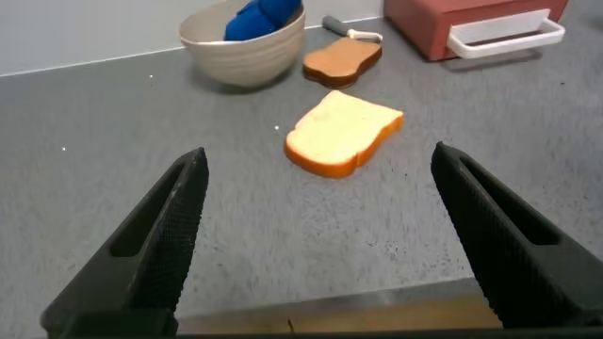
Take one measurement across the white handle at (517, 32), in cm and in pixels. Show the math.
Physical span ≈ 15.6 cm
Edge pixels: (447, 45), (559, 25)
Span in pixels = √((559 - 447)² + (45 - 25)²) = 114 px
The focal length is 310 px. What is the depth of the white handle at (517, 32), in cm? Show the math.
Depth = focal length × physical span / span in pixels = 310 × 15.6 / 114 = 42.4 cm
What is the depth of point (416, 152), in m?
0.36
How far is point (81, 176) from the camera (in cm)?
39.5
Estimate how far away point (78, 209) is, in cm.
35.5
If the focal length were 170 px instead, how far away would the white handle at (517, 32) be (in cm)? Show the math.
Depth = focal length × physical span / span in pixels = 170 × 15.6 / 114 = 23.3 cm
